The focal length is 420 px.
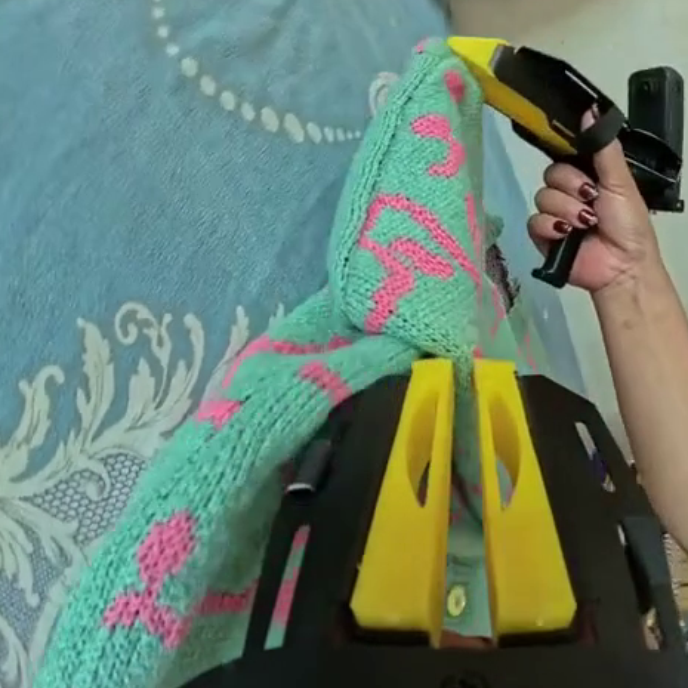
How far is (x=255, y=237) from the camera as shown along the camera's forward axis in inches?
10.25

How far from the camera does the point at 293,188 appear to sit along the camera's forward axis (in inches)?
11.44

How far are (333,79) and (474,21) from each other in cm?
47.6

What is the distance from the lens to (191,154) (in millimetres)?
225

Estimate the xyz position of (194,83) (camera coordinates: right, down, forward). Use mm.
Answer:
(-100, -156, 226)

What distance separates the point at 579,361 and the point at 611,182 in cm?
100.6

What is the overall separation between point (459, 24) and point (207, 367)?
73.5 centimetres

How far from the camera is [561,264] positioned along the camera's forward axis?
0.259 meters

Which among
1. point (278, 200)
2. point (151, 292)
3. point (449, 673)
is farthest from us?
point (278, 200)

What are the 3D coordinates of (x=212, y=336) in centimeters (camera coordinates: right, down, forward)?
(-7.3, -0.5, 22.8)

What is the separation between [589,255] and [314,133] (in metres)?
0.229

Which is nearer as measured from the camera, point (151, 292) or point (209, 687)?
point (209, 687)

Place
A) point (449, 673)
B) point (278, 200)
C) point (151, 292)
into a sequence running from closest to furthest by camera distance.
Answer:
1. point (449, 673)
2. point (151, 292)
3. point (278, 200)

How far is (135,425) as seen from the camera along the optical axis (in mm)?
186

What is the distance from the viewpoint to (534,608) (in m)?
0.054

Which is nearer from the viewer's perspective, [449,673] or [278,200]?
[449,673]

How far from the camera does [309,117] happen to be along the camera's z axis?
30.9cm

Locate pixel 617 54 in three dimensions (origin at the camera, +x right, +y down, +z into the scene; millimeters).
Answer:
(430, -529, 517)

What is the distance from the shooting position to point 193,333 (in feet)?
0.721

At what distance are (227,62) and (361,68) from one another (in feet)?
0.591

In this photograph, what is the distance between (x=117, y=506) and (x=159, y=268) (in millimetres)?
114

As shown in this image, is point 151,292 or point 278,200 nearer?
point 151,292

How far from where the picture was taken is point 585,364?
1.076 meters
